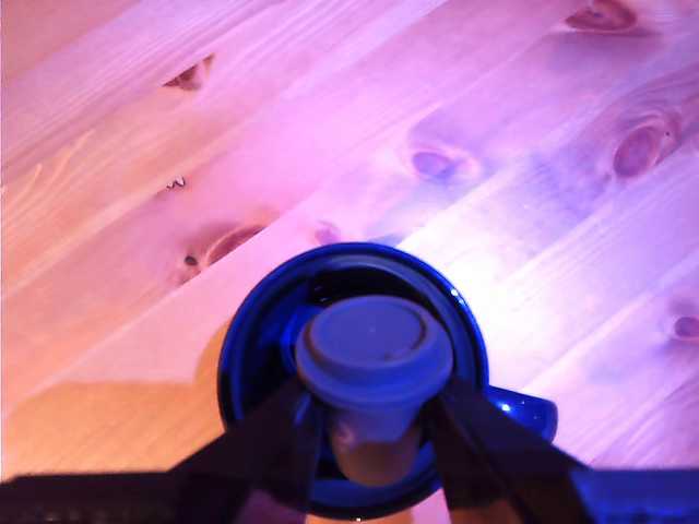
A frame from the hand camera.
<question>What depth does the camera see pixel (332, 197) at?</question>
<answer>24.7 centimeters</answer>
<question>I'm checking: pixel (612, 108) further than 35 centimeters from the camera? (yes/no)</question>
<answer>No</answer>
<question>Who's closer to the camera, pixel (247, 449) or pixel (240, 179)?</question>
<answer>Pixel (247, 449)</answer>
<question>Distance of pixel (121, 364) from the lens?</question>
<answer>22.9 centimeters</answer>
<question>What depth would a depth sensor at the camera report for pixel (198, 468)?</question>
<answer>8.1 centimeters</answer>
<question>distance from pixel (332, 197) to pixel (612, 108)?</question>
<answer>15.3 centimeters</answer>
<question>Checking: how far is pixel (125, 455) from my camera right now?</question>
<answer>22.2 centimeters</answer>
<question>What is the true 3D distance from pixel (121, 364) to pixel (125, 455)?</question>
<answer>4.0 centimeters</answer>
